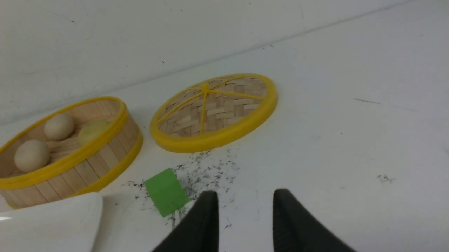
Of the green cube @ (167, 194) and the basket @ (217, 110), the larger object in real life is the basket.
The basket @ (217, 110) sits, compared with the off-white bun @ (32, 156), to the right in the photo.
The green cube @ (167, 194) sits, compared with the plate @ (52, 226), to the right in the photo.
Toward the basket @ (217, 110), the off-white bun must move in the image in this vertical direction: up.
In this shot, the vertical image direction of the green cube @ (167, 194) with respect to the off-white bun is down.
